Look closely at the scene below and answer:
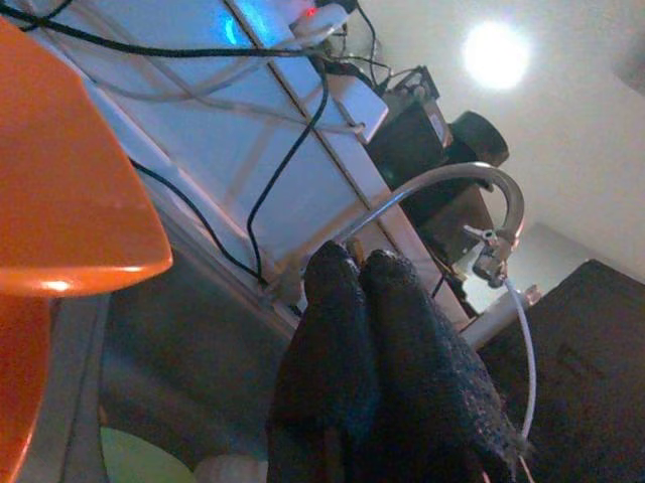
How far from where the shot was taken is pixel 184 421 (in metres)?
0.510

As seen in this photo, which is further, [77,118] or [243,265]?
[243,265]

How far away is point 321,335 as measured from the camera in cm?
6.6

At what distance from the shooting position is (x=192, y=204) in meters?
0.490

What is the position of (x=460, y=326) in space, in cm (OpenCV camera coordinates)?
(25.7, 15.9, 76.9)

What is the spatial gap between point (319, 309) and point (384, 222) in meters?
0.532

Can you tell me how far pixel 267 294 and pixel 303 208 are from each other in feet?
0.408

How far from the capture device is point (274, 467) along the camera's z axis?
0.059 m

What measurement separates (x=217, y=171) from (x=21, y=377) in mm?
368

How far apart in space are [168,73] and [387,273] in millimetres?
419

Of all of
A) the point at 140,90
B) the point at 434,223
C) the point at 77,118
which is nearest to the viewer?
the point at 77,118

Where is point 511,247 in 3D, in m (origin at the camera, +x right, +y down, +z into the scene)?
(0.194, 0.004, 0.419)

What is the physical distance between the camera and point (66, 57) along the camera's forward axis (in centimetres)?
39.0

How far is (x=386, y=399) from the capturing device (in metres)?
0.061

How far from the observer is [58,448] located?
154 mm

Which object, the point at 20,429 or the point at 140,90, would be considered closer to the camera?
the point at 20,429

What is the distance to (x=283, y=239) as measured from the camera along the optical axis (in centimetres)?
56.6

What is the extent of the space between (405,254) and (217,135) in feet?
1.073

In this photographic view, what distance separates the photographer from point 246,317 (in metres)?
0.504

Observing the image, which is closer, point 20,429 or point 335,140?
point 20,429

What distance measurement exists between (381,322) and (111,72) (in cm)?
45.2

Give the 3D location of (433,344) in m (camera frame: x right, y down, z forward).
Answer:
(0.017, 0.016, 0.064)

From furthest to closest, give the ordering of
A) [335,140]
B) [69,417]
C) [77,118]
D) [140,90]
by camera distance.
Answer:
[335,140] → [140,90] → [77,118] → [69,417]
